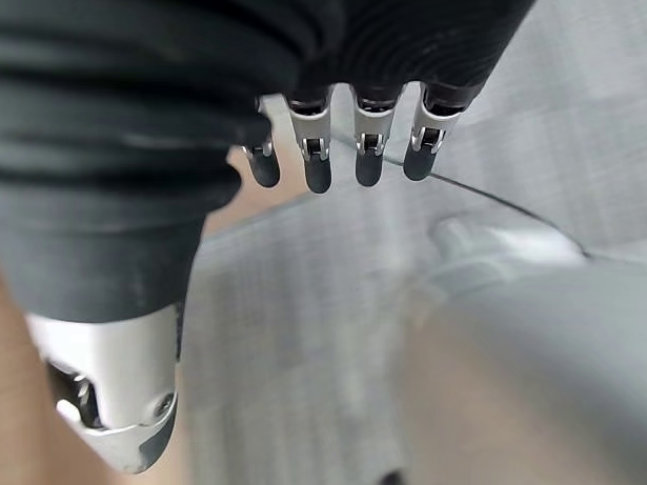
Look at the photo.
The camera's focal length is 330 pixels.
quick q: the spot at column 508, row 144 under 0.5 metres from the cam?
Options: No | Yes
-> No
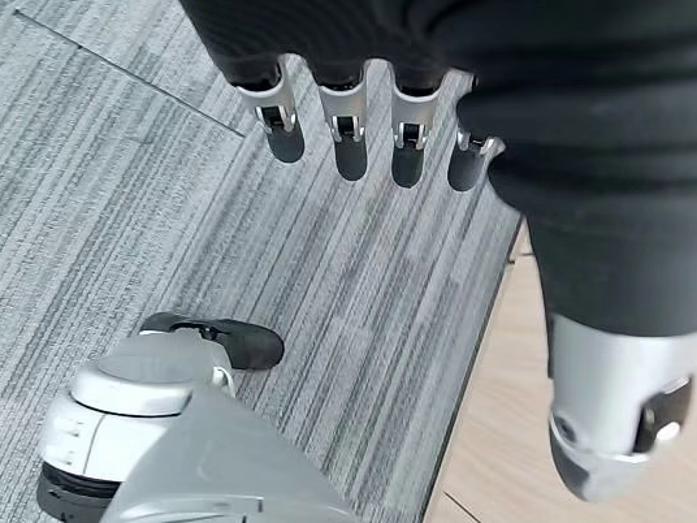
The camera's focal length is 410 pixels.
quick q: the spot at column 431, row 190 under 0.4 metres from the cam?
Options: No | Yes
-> No
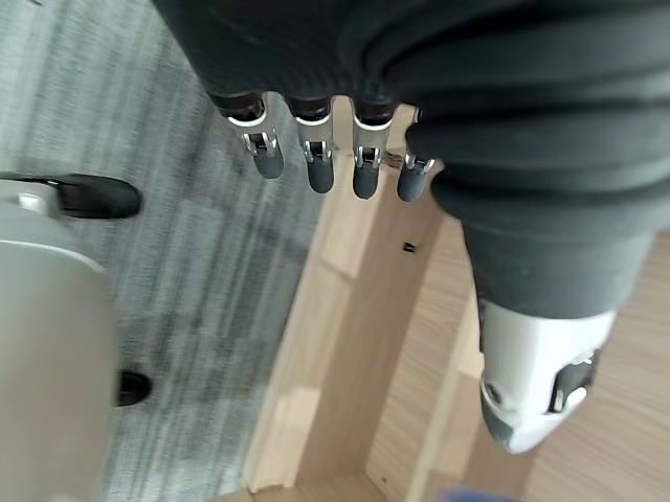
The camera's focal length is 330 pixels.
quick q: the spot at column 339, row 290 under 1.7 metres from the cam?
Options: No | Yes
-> Yes
